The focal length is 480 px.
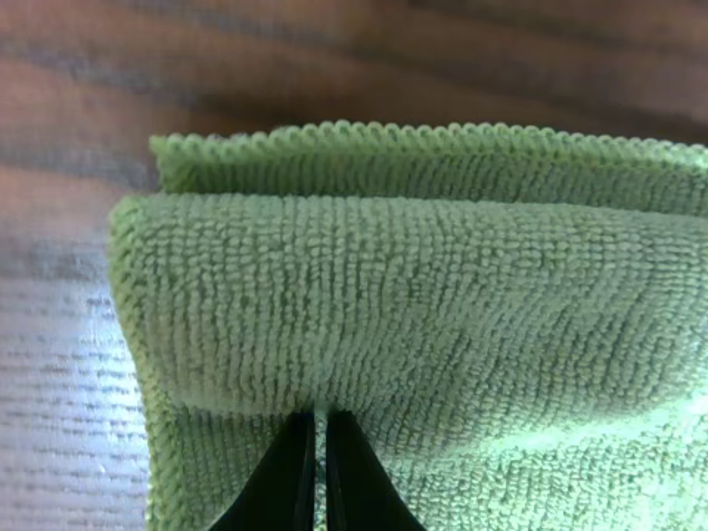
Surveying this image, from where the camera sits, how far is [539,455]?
10.2 cm

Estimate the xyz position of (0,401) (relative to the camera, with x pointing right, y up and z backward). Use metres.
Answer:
(-0.069, -0.027, -0.088)

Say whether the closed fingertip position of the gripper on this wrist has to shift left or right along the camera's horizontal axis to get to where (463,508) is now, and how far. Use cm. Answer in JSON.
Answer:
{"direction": "right", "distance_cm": 3.1}

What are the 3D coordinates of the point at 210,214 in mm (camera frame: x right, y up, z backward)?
(-23, 8, -76)

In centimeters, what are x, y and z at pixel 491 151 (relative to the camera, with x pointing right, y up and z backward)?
(2.4, 2.0, -8.5)

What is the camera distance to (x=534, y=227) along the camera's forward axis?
0.084 m

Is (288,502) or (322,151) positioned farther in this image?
(322,151)

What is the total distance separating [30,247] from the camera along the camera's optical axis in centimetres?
8.1

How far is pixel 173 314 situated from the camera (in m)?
0.077

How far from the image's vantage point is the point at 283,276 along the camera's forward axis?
77 millimetres

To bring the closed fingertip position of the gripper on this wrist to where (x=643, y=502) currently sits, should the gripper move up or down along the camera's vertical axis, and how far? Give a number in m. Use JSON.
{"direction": "down", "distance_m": 0.018}

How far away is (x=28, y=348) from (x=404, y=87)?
0.275 feet

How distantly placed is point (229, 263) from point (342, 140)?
0.028 meters

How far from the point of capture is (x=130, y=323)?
0.252 ft

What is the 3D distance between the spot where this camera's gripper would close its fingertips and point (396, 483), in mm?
20

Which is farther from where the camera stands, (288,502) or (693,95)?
(693,95)

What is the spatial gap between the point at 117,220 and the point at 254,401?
40mm

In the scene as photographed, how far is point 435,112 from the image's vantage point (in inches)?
3.32

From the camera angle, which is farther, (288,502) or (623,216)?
(623,216)

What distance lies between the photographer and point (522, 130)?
0.084 m

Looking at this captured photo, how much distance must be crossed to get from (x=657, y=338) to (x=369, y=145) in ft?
0.211

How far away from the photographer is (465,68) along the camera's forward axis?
83 mm

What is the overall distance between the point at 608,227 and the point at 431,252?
32 mm

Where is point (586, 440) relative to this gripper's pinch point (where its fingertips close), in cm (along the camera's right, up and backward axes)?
(5.6, -0.2, -0.7)

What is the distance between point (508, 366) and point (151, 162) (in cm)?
7.4
